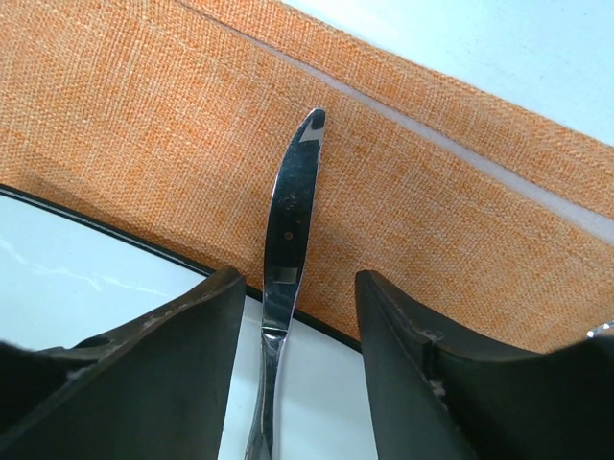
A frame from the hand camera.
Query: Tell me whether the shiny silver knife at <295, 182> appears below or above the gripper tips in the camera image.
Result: above
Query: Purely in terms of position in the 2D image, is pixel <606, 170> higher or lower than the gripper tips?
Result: higher
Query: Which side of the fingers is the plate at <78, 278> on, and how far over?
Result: 9.6 centimetres left
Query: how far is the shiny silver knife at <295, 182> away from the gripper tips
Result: 3.6 centimetres
